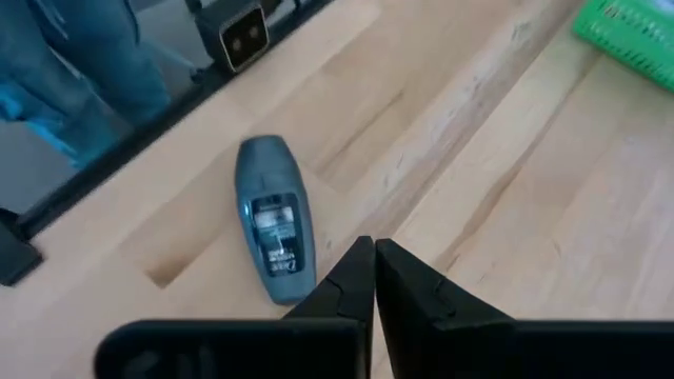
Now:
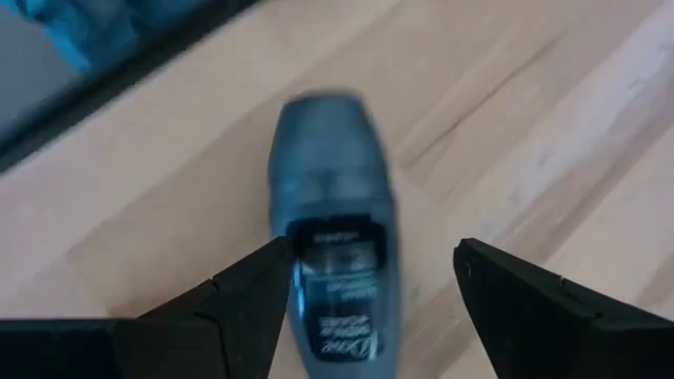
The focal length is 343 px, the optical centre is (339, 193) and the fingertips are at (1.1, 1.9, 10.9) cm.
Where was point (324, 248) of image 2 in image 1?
[266, 213]
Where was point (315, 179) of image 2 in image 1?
[257, 178]
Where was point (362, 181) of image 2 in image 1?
[284, 177]
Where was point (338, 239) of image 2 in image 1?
[272, 207]
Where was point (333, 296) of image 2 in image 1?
[273, 238]
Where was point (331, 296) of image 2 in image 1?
[272, 238]
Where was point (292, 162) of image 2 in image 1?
[246, 173]
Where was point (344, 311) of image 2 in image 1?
[280, 246]
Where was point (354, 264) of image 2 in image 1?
[282, 220]
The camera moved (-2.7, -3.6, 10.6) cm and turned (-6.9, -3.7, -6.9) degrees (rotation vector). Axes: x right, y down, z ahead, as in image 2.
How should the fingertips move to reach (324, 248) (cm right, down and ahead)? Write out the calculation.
In image 1: (266, 213)
Lens distortion: small
Corrected for the turn = (266, 213) rotated by (6.9, 3.7, 6.9) degrees = (289, 164)
Parallax in y = 164 − 248 = -84 px
Pixels from centre = 164 − 193 = -29 px
Depth = (focal length × move down − pixels from centre × move ahead) ÷ parallax = (343 × (-3.6) − (-29) × 10.6) ÷ (-84) = (-1234.8 − (-307.4)) ÷ (-84) = -927.4 ÷ (-84) = 11.0 cm
Right of the camera = (x − centre x) × depth ÷ focal length = (324 − 339) × 11.0 ÷ 343 = -0.5 cm
Down from the camera = (y − centre y) × depth ÷ focal length = (248 − 193) × 11.0 ÷ 343 = 1.8 cm
From the fingertips = (right, down, depth) − fingertips = (-0.5, 1.8, 11.0) − (1.1, 1.9, 10.9) = (-1.6, -0.1, 0.1) cm
Between the fingers? yes
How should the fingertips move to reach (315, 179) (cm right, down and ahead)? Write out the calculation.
In image 1: (257, 178)
Lens distortion: small
Corrected for the turn = (257, 178) rotated by (6.9, 3.7, 6.9) degrees = (284, 128)
Parallax in y = 128 − 179 = -51 px
Pixels from centre = 128 − 193 = -65 px
Depth = (focal length × move down − pixels from centre × move ahead) ÷ parallax = (343 × (-3.6) − (-65) × 10.6) ÷ (-51) = (-1234.8 − (-689)) ÷ (-51) = -545.8 ÷ (-51) = 10.7 cm
Right of the camera = (x − centre x) × depth ÷ focal length = (315 − 339) × 10.7 ÷ 343 = -0.7 cm
Down from the camera = (y − centre y) × depth ÷ focal length = (179 − 193) × 10.7 ÷ 343 = -0.4 cm
From the fingertips = (right, down, depth) − fingertips = (-0.7, -0.4, 10.7) − (1.1, 1.9, 10.9) = (-1.8, -2.3, -0.2) cm
Between the fingers? no
